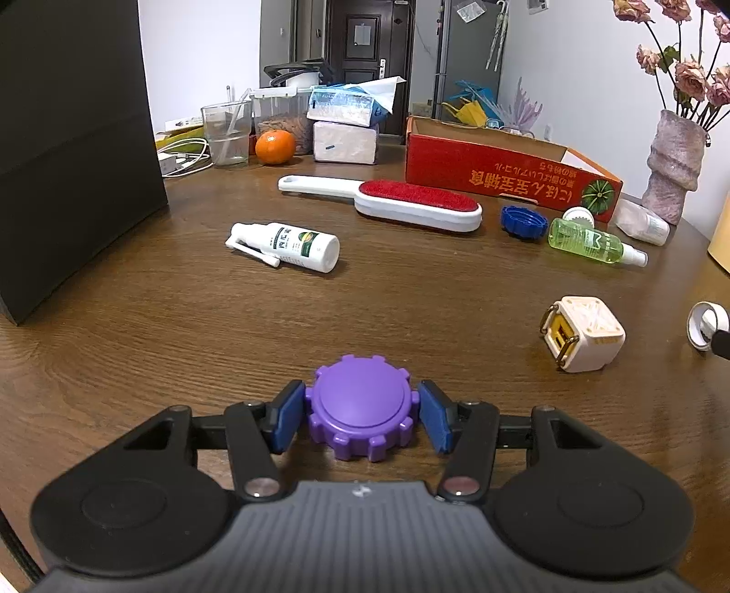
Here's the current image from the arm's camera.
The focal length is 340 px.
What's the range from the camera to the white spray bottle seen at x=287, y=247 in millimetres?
248 mm.
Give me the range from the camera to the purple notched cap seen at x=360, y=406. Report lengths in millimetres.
137 mm.
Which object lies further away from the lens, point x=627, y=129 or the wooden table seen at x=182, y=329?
Point x=627, y=129.
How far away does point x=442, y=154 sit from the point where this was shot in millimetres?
399 mm.
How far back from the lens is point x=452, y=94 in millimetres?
2474 mm.
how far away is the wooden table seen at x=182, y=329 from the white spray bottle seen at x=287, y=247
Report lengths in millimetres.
97 mm.
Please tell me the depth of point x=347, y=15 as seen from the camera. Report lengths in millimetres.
3292 mm.
